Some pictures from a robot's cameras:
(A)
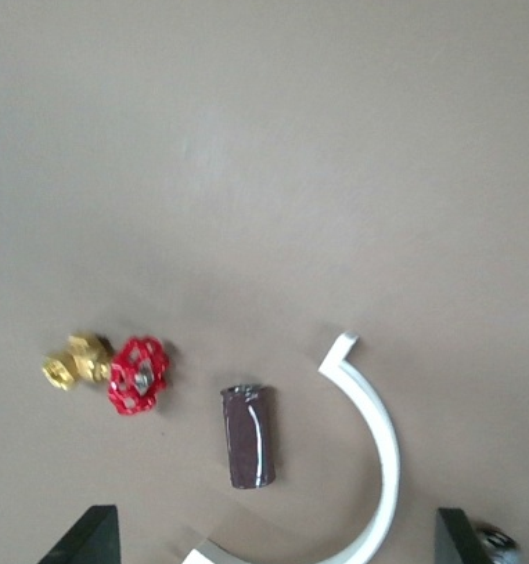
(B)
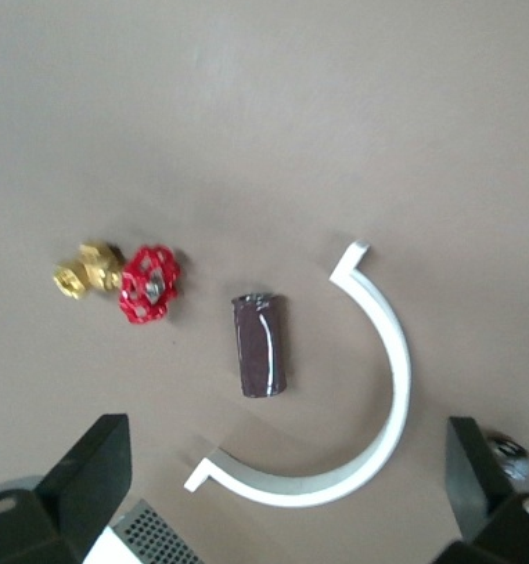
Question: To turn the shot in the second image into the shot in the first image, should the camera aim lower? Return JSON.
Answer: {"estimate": "no"}

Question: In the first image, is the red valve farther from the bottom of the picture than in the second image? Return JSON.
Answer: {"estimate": "no"}

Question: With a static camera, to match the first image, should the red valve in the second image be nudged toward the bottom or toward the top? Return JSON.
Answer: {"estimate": "toward the bottom"}

